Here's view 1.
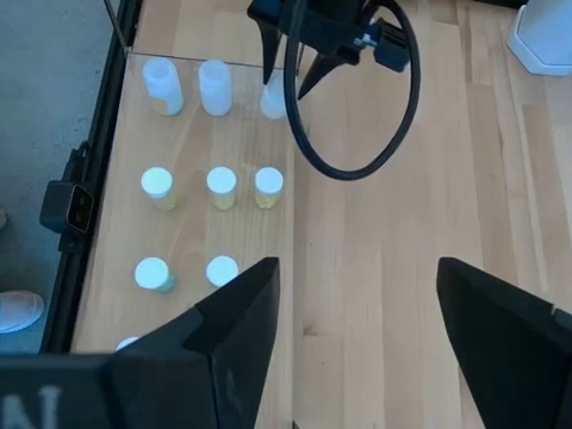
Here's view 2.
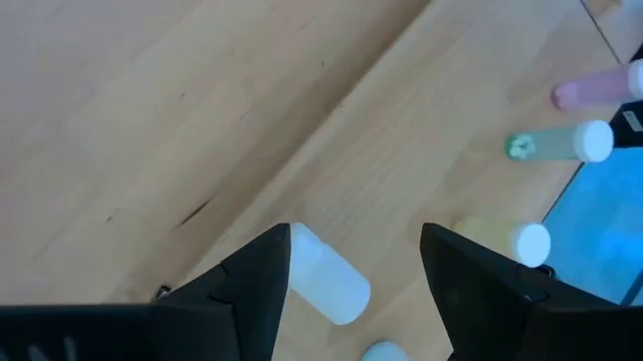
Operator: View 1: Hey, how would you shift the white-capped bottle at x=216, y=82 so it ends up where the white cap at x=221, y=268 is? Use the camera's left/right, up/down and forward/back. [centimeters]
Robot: 1.9 cm right, 18.1 cm down, 5.7 cm back
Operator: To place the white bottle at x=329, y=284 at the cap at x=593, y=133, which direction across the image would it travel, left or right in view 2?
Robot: Right
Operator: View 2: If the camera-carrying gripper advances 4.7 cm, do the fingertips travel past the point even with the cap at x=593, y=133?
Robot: No
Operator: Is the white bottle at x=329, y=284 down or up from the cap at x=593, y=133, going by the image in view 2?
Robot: Down
